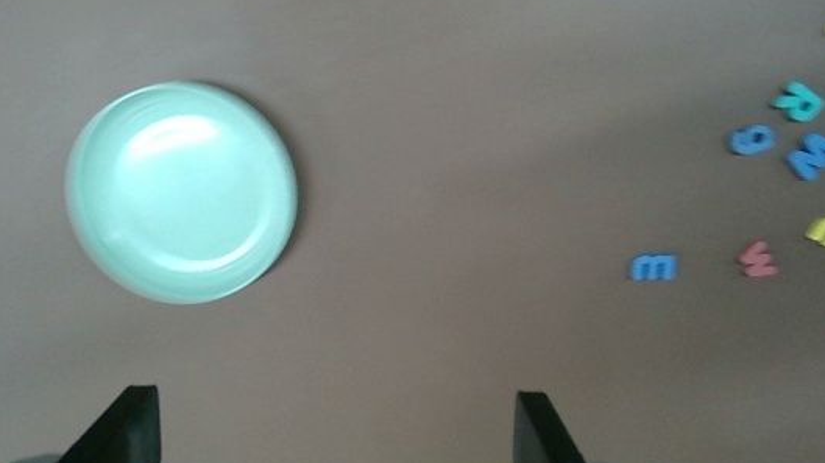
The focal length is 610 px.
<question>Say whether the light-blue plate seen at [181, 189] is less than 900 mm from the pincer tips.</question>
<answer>Yes.</answer>
